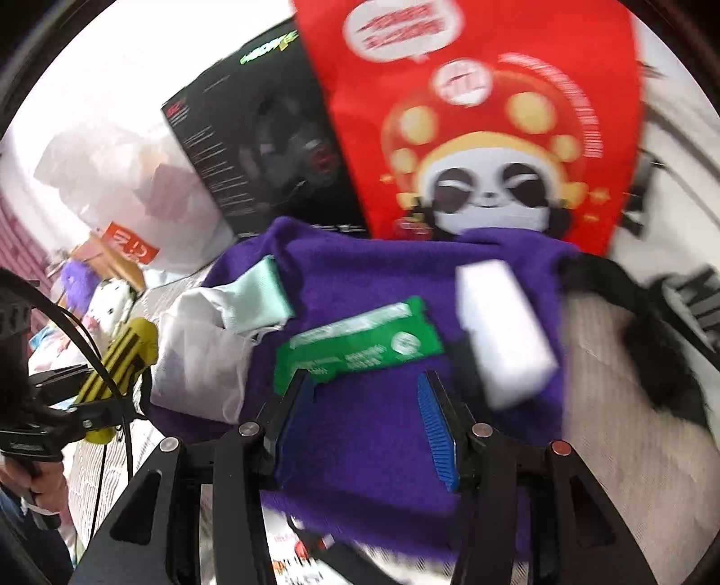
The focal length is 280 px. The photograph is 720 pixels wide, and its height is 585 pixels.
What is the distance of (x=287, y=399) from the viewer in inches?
3.73

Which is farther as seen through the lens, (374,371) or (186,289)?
(186,289)

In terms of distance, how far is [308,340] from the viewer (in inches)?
8.64

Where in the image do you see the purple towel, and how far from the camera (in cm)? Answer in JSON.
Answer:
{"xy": [360, 279], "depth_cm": 24.7}

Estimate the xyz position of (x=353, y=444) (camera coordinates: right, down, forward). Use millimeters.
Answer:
(-9, 92, 167)

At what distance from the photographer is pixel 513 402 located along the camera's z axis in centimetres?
14.5

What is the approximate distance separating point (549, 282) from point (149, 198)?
1.397 feet

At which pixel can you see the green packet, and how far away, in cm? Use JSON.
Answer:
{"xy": [358, 347], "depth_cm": 20.6}

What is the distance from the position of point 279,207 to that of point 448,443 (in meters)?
0.29

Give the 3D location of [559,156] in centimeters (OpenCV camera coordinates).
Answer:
(13.0, -10.1, 13.2)

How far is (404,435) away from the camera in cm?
16.3

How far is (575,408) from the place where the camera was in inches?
5.52

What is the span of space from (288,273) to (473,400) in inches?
7.93

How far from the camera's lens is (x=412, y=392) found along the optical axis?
179mm

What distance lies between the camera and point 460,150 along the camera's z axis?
0.536ft

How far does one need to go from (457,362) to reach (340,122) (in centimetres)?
19.9

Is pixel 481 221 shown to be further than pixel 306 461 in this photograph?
Yes

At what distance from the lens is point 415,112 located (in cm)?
15.5

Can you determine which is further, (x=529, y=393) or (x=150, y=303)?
(x=150, y=303)
